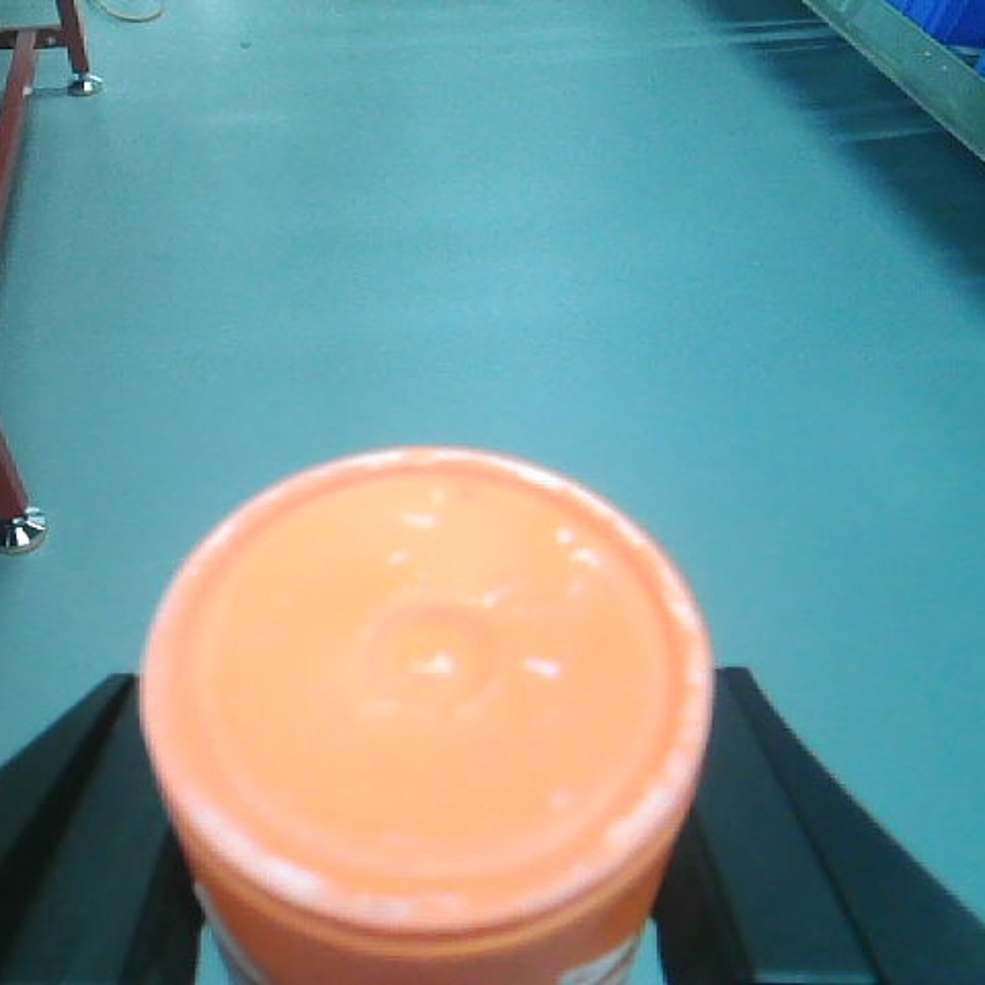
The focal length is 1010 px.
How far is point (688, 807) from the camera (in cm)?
9.1
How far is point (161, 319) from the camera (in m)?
1.798
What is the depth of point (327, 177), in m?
2.131
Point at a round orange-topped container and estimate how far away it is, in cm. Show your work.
Location: (427, 676)
Endpoints: (144, 716), (708, 716)
Apparent size = 708 − 144 = 564 px
True size ≈ 4.9 cm
Distance from the camera = focal length × true size / apparent size = 1010 × 4.9 / 564 = 8.8 cm
